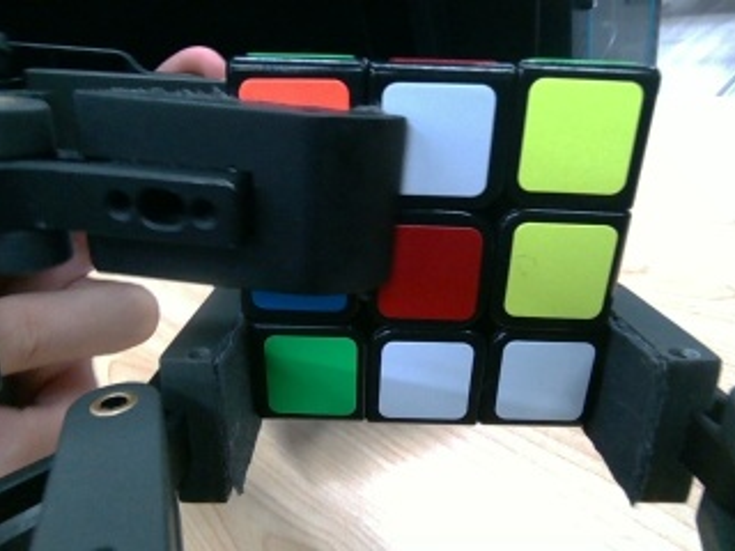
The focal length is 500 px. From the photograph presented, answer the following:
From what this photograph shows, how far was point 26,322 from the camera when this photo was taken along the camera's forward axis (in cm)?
11.8

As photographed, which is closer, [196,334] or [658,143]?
[196,334]

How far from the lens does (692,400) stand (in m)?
0.07

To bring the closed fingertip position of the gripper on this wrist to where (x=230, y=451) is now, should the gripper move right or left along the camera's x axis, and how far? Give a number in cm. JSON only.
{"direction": "left", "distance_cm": 3.0}

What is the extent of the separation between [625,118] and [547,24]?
139.7 cm

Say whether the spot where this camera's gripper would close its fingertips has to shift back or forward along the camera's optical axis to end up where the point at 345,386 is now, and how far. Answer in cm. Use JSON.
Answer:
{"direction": "back", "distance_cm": 3.3}

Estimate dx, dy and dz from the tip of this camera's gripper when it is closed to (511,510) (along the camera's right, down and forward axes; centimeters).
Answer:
(4.3, 8.1, 7.1)

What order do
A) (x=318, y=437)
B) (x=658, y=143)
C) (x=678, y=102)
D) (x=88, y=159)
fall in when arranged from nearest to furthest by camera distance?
1. (x=88, y=159)
2. (x=318, y=437)
3. (x=658, y=143)
4. (x=678, y=102)

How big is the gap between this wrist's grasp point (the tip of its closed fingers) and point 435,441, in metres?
0.12

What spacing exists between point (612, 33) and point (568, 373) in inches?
70.21

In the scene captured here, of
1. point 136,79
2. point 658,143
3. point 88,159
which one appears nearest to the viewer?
point 88,159

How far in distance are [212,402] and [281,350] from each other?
15 mm

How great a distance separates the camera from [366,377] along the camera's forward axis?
79 millimetres

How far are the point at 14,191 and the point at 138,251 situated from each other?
1.5 cm

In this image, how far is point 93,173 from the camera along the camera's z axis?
55 mm

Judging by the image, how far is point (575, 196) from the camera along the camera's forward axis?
0.07 meters

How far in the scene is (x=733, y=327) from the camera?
22.3 centimetres

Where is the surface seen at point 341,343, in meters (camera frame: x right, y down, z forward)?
(-0.004, 0.011, 0.078)

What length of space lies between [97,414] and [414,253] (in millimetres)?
46

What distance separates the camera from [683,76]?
2.03 metres

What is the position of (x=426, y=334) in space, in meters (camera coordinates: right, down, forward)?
(0.009, 0.009, 0.077)

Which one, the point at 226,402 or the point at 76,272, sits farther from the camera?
the point at 76,272

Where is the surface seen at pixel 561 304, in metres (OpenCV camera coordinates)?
(0.029, 0.004, 0.075)

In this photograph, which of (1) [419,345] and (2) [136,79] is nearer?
(1) [419,345]

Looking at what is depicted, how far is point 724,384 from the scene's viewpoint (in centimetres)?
20.2

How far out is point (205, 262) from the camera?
0.204 ft
